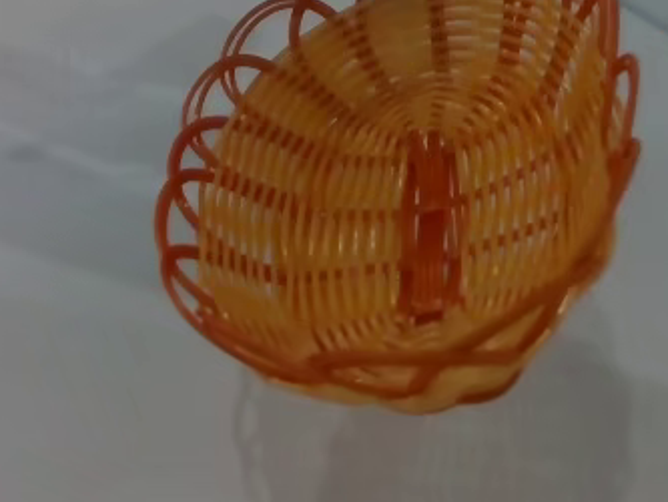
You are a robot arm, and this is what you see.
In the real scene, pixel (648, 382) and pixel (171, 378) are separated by 15.5 cm, point to point.
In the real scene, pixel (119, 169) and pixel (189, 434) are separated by 17.5 cm, point to point.
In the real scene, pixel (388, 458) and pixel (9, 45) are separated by 35.7 cm, point to point.
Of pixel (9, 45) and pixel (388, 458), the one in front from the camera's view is pixel (388, 458).
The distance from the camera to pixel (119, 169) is 51.2 cm.
